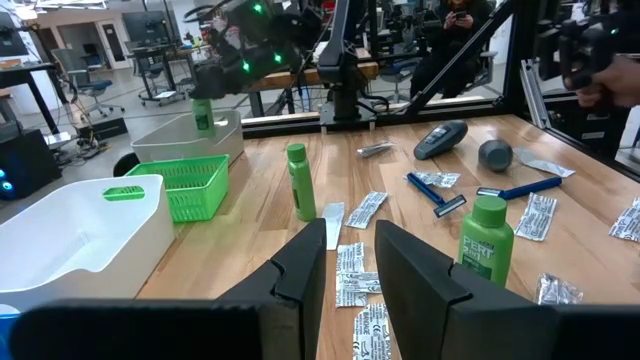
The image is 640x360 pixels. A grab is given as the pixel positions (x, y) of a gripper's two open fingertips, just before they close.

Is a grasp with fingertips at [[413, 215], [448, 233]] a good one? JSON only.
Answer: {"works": false, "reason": "misses"}

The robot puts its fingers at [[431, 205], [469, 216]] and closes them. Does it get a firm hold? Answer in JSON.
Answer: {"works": true}

